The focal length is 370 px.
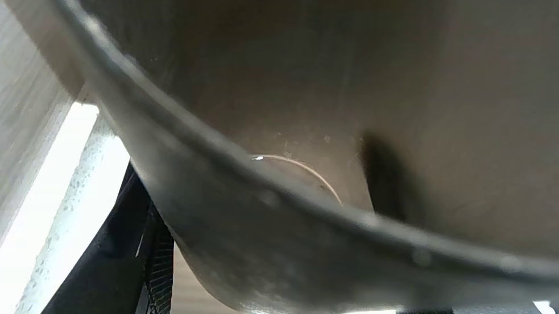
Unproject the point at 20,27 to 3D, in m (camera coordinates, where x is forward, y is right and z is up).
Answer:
(0.165, -0.123, 0.062)

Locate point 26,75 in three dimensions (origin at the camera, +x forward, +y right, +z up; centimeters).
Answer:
(17.4, -12.6, 4.1)

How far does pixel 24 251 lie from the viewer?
17.6cm

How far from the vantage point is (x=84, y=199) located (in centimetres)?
20.7

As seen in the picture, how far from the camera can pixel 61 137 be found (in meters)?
0.215

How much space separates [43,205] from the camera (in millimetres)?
193

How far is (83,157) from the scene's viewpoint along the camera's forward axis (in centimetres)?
22.0

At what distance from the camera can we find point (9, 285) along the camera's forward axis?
166 millimetres

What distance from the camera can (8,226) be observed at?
0.562 ft

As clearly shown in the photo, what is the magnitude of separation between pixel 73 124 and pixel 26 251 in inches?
3.33

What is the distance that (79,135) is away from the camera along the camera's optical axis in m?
0.226

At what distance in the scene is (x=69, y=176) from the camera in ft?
0.687

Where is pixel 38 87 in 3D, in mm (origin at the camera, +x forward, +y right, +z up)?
(186, -128, 37)
